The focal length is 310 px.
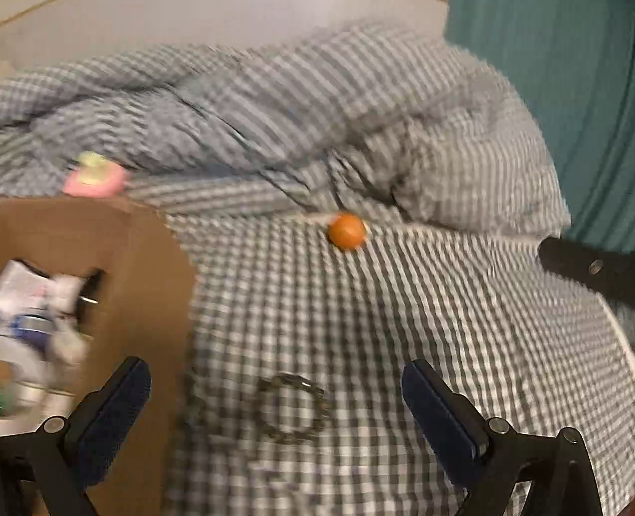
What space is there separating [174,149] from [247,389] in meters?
0.331

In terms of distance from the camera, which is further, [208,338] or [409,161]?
[409,161]

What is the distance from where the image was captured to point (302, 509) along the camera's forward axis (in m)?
0.194

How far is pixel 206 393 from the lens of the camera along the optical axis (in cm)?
26.2

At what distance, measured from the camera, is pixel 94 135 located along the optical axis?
0.353 metres

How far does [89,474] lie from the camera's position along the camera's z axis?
4.6 centimetres

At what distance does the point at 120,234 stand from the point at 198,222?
19.6 centimetres

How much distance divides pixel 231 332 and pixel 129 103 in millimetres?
393

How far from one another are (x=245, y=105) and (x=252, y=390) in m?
0.351

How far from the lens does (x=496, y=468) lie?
1.93 inches

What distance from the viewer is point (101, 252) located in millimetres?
266

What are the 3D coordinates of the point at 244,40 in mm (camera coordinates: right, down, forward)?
(-254, -875, 972)

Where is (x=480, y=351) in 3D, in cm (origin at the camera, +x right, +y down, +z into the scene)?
(22.0, 11.8, 35.2)

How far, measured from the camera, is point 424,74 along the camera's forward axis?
15.15 inches

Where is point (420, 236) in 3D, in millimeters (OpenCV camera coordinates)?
(176, -37, 500)

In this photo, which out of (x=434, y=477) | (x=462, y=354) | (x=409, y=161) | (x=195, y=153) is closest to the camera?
(x=434, y=477)

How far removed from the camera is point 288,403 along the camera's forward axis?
0.894 ft

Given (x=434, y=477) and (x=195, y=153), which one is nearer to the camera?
(x=434, y=477)

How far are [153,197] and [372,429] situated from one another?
42.8 centimetres

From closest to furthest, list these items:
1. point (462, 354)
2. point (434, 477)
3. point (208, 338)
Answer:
point (434, 477) → point (208, 338) → point (462, 354)

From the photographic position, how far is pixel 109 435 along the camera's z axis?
0.060 meters

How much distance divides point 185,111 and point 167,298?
0.960ft

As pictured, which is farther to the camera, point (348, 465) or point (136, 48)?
point (136, 48)
